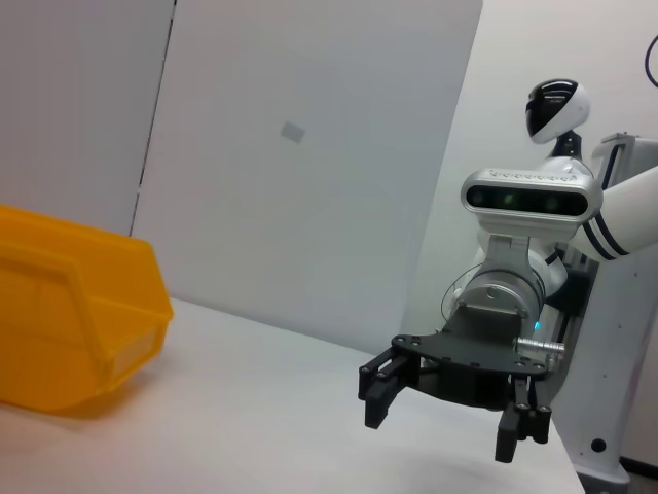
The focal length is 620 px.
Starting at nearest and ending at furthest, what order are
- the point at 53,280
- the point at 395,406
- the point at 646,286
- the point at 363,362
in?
the point at 53,280 → the point at 395,406 → the point at 363,362 → the point at 646,286

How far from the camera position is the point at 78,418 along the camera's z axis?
47.5 centimetres

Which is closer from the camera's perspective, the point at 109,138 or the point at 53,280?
the point at 53,280

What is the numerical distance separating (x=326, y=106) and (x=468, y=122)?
5.709 ft

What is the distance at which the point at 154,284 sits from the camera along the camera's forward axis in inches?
22.58

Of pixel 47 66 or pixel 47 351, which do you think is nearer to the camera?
pixel 47 351

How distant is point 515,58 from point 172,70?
1876mm

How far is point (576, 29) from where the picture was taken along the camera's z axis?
93.95 inches

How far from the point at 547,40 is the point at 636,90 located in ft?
1.245

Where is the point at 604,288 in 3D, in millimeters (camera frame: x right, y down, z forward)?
(832, 115, 1867)

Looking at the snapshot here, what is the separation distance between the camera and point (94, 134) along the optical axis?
0.876 m

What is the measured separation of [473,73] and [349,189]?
5.862 ft

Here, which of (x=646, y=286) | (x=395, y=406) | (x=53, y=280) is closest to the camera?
(x=53, y=280)

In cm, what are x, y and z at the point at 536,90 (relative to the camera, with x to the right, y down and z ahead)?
(68.8, -51.4, 203.1)

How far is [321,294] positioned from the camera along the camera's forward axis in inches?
34.37

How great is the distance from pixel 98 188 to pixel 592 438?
1.666 m

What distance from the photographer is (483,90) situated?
2.445 m

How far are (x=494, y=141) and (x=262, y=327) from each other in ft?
6.080

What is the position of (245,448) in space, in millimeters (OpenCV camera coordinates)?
(-60, 155, 490)

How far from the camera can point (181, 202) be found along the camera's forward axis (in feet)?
2.931

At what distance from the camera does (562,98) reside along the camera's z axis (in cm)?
195.3

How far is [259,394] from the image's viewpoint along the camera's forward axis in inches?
23.86
